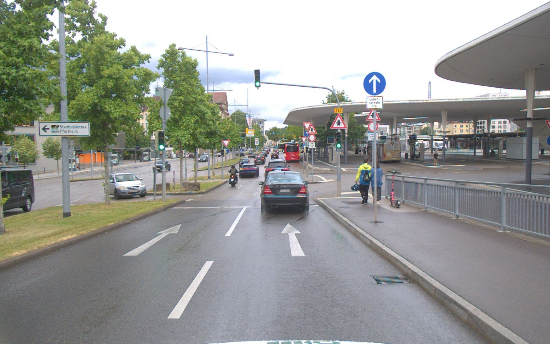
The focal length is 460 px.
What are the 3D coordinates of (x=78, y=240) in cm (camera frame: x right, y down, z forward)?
(-423, 142, 970)

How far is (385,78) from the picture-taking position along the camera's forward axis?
1186 centimetres

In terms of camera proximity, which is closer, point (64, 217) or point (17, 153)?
point (64, 217)

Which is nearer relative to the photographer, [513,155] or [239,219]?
[239,219]

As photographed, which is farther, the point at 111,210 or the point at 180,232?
the point at 111,210

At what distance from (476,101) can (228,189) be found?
37456 millimetres

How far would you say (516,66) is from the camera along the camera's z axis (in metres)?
25.9

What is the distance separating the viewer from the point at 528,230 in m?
9.05

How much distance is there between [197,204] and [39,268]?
12.6 m

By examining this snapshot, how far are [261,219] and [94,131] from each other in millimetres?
7918

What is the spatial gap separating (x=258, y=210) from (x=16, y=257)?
33.1ft

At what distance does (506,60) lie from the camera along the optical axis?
2455cm

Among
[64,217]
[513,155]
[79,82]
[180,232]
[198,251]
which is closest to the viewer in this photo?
[198,251]

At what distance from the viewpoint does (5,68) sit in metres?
9.48

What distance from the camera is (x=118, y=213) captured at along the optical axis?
1515cm

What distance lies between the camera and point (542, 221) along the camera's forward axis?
8595mm

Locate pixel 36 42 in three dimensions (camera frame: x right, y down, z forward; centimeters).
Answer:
(-558, -278, 1063)

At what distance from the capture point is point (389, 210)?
14564 mm

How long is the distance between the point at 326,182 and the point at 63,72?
73.8 ft

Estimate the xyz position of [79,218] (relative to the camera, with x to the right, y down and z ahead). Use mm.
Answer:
(-6013, 1421, 13908)

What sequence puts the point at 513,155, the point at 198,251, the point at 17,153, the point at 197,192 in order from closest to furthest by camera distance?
the point at 198,251 < the point at 197,192 < the point at 513,155 < the point at 17,153

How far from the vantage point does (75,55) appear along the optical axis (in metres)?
17.5

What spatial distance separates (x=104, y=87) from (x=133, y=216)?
558 cm
